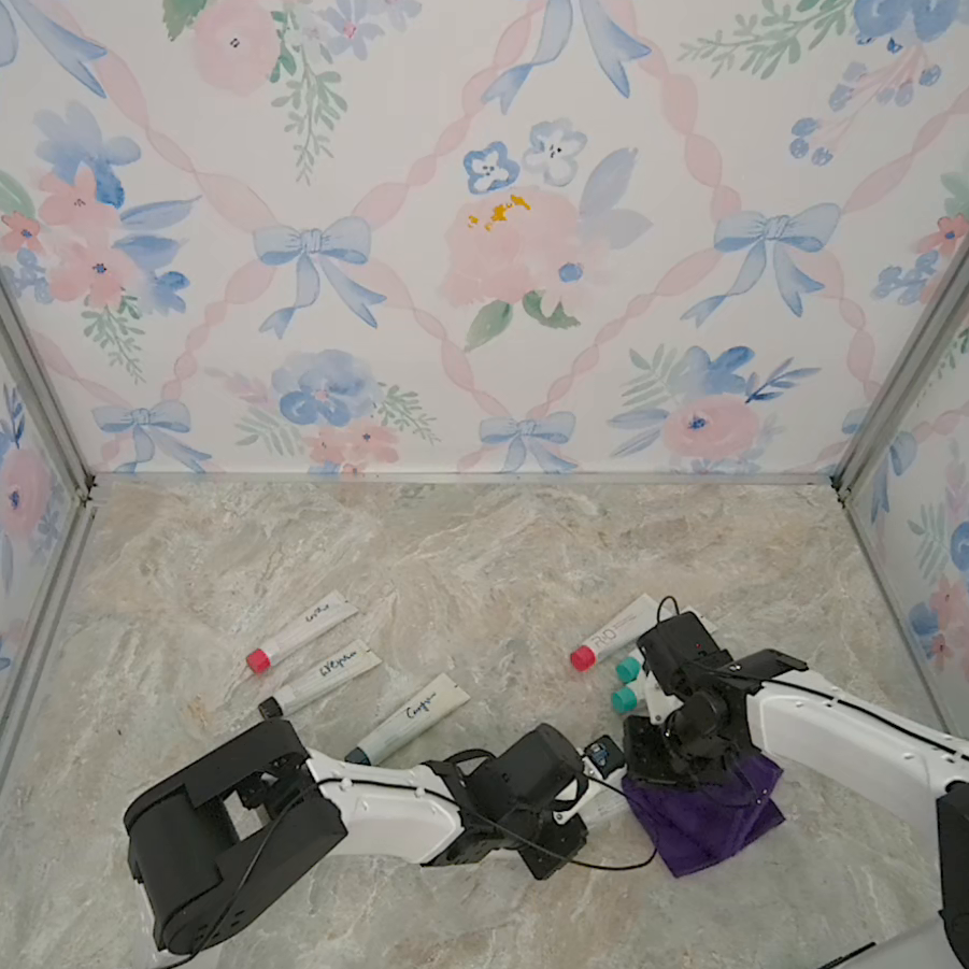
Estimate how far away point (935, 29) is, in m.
0.80
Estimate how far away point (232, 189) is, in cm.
92.5
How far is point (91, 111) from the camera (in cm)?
86.0
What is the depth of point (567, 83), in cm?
84.4
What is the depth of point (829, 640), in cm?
105.2
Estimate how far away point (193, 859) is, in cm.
48.7
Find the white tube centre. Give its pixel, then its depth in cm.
(442, 698), 98.9 cm
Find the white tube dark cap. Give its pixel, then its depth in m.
(344, 666), 1.013 m
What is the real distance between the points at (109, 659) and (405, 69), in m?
0.77
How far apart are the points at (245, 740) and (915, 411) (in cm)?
104.9
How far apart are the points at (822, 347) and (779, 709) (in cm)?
68.1
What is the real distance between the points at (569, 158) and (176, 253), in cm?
48.0
